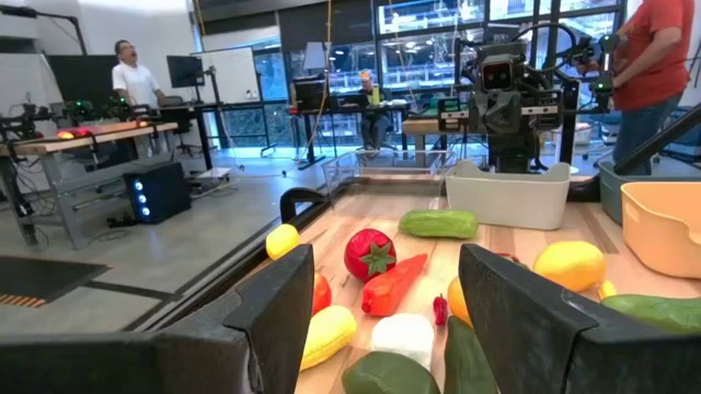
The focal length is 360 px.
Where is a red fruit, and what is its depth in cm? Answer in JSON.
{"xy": [370, 255], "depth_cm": 43.0}
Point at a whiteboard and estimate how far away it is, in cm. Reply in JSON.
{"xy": [232, 61], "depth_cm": 440.7}
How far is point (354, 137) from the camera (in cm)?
460.4
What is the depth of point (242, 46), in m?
4.342
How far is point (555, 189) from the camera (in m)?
0.523
